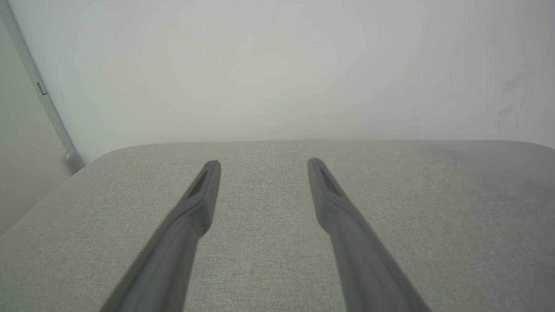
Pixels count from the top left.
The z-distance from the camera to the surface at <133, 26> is 54 centimeters.
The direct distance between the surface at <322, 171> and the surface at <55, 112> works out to 91 centimeters.
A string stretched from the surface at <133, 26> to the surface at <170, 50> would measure 10 centimeters.
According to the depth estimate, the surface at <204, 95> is 63 centimeters from the camera.
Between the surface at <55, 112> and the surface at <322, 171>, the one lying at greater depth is the surface at <55, 112>.
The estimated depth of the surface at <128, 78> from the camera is 60 centimeters.
